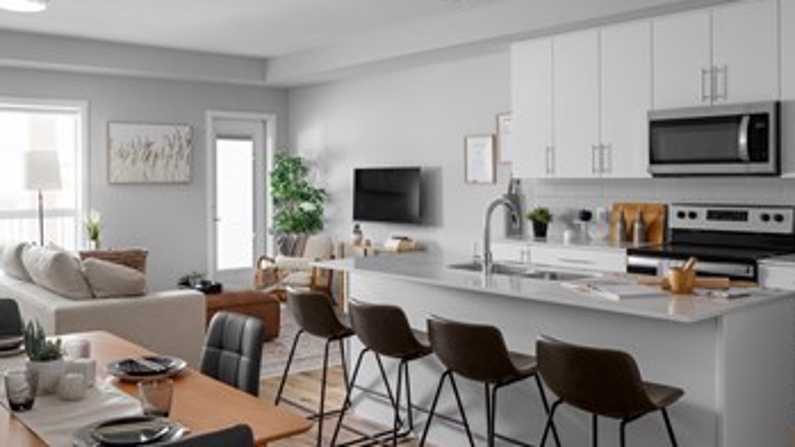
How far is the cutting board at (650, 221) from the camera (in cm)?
551.4
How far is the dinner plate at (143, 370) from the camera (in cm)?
263.3
